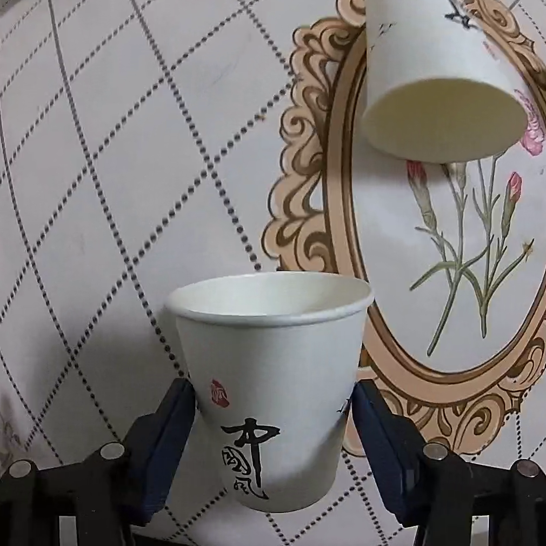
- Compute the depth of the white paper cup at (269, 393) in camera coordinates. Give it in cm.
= 9.4
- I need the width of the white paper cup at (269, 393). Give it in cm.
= 5.6
